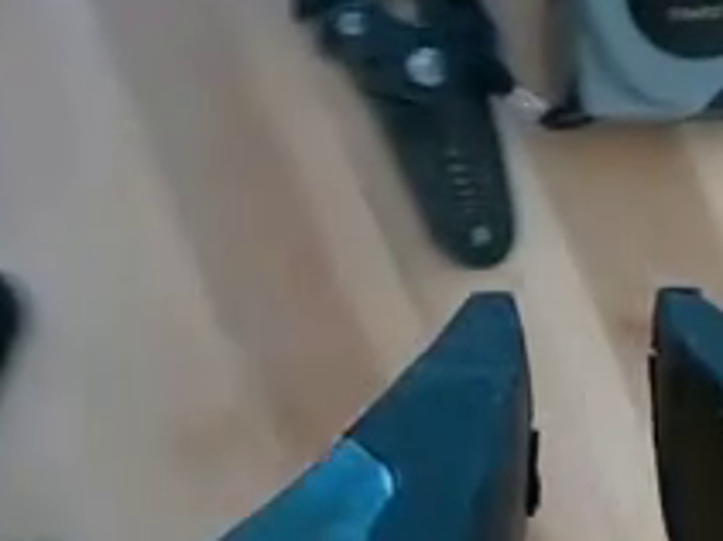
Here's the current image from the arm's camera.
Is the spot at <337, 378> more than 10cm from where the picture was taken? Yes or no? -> Yes.
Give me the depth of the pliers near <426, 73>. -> I'd estimate 26.9cm.
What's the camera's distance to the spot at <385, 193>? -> The camera is 27.6cm from the spot at <385, 193>.
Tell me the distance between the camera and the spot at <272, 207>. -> I'd estimate 27.0cm.
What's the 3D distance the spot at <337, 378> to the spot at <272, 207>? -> My estimate is 4.3cm.
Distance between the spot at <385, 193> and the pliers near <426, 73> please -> The distance is about 3.1cm.
